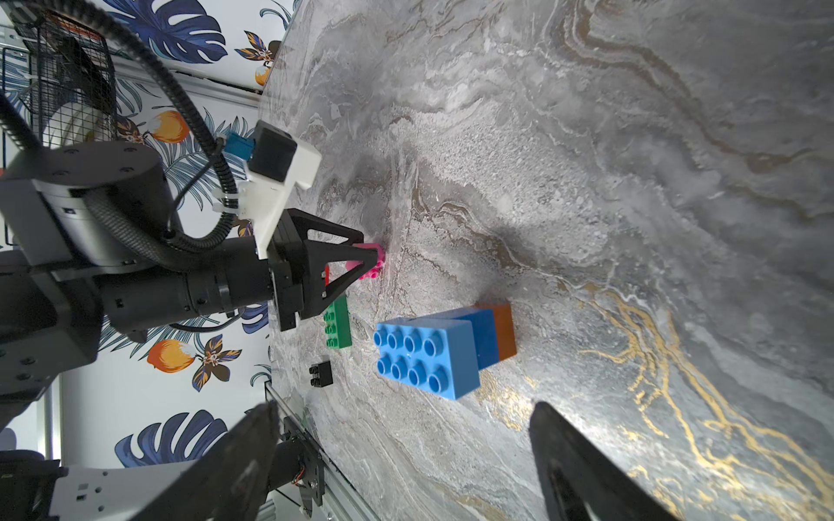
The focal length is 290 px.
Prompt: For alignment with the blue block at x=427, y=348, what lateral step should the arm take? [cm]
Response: Roughly 1.0 centimetres to the right.

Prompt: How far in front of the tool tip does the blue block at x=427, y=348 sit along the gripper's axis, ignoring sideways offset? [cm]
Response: 4.9 centimetres from the fingertips.

